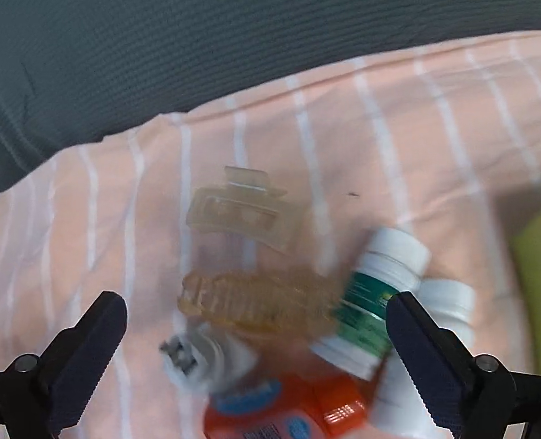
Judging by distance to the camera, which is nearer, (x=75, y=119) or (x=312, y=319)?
(x=312, y=319)

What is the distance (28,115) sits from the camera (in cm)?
25.1

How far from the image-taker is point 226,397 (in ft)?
0.525

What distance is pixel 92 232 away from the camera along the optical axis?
0.272 metres

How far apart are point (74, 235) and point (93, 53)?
167 millimetres

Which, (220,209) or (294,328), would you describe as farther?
(220,209)

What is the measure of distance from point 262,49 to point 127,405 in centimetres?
28.1

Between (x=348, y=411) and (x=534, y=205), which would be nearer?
(x=348, y=411)

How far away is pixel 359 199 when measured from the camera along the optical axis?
0.206 metres

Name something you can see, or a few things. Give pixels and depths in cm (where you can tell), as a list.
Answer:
- pink striped cloth [447, 135]: 20.0 cm
- clear hair clip [244, 213]
- plain white bottle [400, 402]: 12.3 cm
- green-labelled white bottle [372, 311]: 15.1 cm
- amber hair clip [255, 306]: 17.3 cm
- orange bottle [281, 423]: 13.2 cm

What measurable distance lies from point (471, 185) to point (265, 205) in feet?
0.468

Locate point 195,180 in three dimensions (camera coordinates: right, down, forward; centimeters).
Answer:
(-6.1, -3.1, 25.9)

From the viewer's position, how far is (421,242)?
0.185 m

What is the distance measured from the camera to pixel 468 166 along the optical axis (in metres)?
0.190

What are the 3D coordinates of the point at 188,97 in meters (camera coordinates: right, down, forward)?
(-0.068, -0.101, 0.255)

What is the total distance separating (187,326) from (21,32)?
0.914 ft

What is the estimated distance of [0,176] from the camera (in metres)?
0.318

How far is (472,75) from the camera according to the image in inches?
8.17
